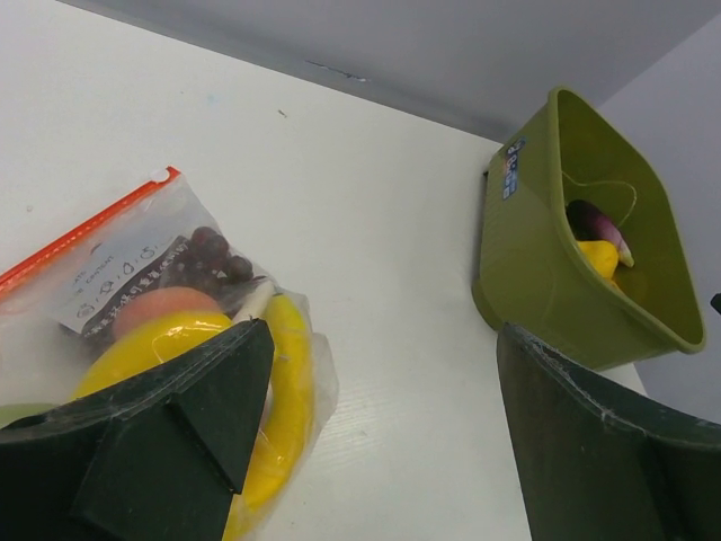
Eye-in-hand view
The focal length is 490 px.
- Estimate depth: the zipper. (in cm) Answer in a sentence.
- I'd estimate 37.7 cm.
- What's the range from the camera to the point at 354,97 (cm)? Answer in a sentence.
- It's roughly 69.3 cm from the lens.
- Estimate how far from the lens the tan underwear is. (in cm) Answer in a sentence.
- I can't tell, because I don't see any tan underwear.
